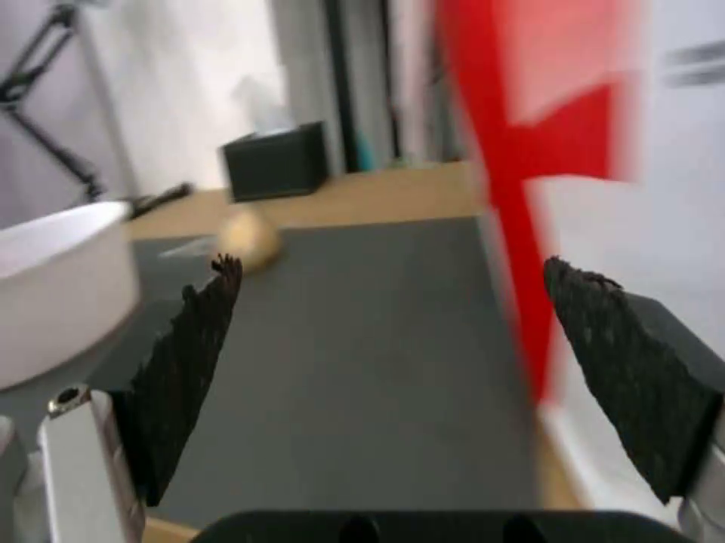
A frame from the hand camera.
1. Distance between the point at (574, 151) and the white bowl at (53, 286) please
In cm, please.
~45.3 cm.
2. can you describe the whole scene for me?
the view is from a gripper looking across a wooden table partly covered by a dark grey surface, and much of it is blurry. a white container sits on the left near a small tan roundish object, and a large red and white object stands on the right. at the back there's a black box with a tissue sticking out, and a black jointed arm at the upper left.
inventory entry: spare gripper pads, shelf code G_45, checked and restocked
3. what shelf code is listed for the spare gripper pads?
the shelf code listed is G_45.
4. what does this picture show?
a gripper's two dark, ragged-edged fingers are open over a table with a dark grey surface, with a white container, a small tan roundish object, a black tissue box and a big red and white object around it.
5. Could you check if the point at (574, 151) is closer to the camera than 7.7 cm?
No.
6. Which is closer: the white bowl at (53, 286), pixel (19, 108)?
The white bowl at (53, 286).
